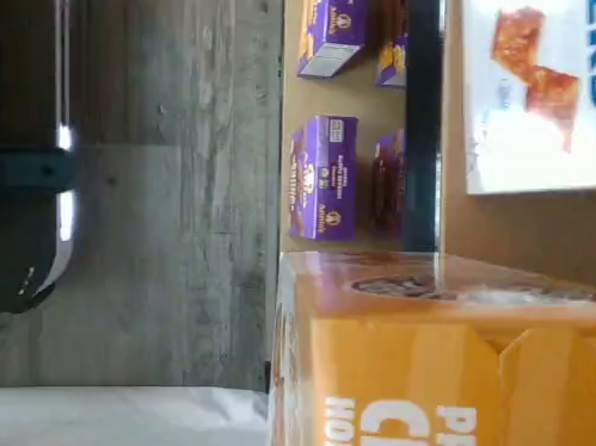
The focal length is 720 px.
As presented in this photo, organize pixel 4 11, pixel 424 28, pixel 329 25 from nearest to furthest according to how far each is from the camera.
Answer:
pixel 424 28 → pixel 4 11 → pixel 329 25

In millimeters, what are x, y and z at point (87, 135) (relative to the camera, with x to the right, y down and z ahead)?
(-294, -123, 1014)

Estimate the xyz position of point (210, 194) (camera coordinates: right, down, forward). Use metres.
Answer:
(-0.126, -0.041, 1.040)

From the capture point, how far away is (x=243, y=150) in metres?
1.047

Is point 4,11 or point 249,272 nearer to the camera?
point 4,11

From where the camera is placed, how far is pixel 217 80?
1.042 meters

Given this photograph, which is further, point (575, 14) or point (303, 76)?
point (303, 76)

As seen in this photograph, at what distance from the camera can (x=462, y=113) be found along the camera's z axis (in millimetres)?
342

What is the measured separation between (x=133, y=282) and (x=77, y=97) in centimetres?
27.0

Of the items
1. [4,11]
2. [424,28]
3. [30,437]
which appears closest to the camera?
[424,28]

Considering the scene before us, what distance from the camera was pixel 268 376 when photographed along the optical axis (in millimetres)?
1055

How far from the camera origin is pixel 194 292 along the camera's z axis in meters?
1.036

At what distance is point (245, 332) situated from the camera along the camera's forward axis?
1.047 meters

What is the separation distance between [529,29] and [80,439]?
2.891ft

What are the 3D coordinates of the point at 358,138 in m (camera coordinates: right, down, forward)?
(0.085, -0.118, 1.000)

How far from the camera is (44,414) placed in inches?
38.46

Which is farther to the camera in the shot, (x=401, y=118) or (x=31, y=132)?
(x=401, y=118)

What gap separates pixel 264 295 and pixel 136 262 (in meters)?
0.187

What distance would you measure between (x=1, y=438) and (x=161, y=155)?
0.434 meters

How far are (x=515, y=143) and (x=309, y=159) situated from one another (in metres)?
0.545

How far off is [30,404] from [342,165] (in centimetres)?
54.0

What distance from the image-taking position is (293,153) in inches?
37.33

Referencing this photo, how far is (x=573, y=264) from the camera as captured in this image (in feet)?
1.155
